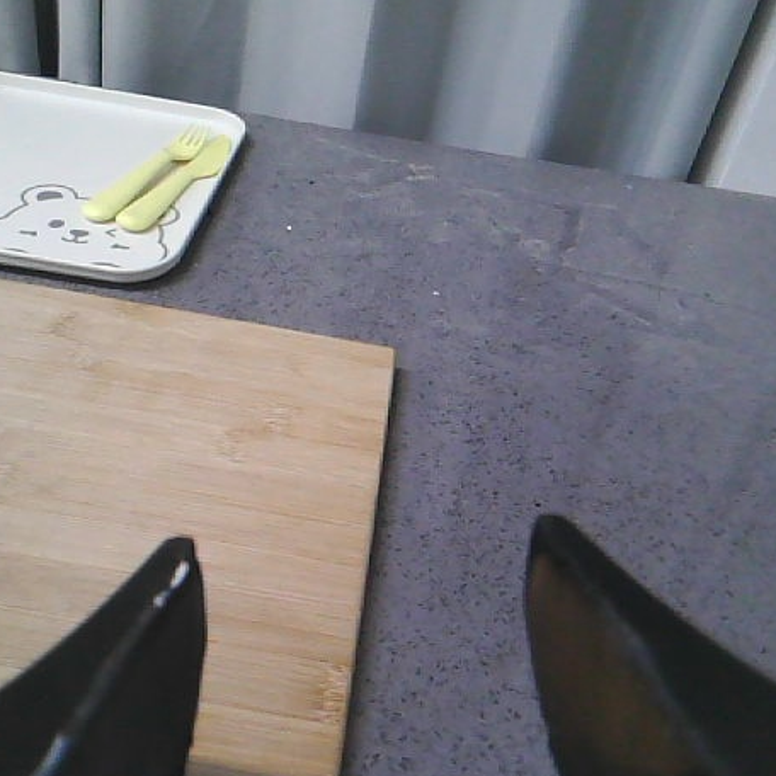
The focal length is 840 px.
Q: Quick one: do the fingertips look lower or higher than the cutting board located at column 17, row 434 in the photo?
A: The fingertips are lower in the photo.
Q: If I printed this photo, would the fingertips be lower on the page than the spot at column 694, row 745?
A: No.
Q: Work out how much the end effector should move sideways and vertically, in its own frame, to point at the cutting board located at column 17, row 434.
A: It's 0.154m left and 0.091m down in the gripper's frame.
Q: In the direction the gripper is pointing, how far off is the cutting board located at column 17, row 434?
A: 0.238m or so.
